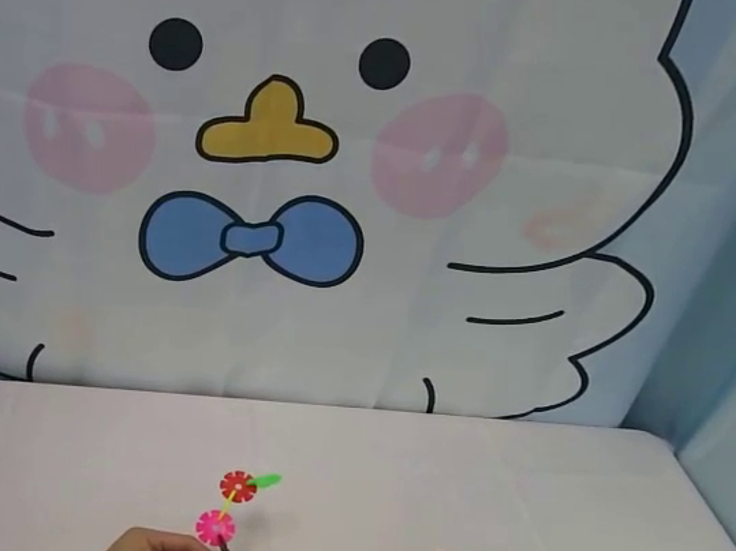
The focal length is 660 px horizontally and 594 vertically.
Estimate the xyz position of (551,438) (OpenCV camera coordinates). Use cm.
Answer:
(20.3, 20.5, 79.0)

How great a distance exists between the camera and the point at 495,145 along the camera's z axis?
62.5 cm

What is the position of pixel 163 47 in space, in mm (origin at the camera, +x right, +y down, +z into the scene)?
(-160, -196, 526)

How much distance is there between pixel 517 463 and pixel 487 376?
109mm

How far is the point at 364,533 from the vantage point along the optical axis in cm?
60.0

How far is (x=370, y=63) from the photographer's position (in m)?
0.58

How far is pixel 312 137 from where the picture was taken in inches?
24.20

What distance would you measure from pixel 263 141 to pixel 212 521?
14.39 inches

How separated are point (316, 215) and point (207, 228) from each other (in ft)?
0.34

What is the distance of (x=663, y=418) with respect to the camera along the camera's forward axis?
83.6 centimetres

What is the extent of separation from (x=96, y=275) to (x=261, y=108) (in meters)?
0.23

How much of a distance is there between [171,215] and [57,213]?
0.11 metres

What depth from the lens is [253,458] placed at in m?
0.66

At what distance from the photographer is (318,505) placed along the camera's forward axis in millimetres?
618

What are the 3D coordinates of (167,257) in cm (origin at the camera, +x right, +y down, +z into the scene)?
(-19.4, -2.2, 63.2)

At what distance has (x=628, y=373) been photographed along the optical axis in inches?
30.85

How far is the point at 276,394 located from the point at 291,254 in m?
0.19

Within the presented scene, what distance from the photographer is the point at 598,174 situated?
65.2cm
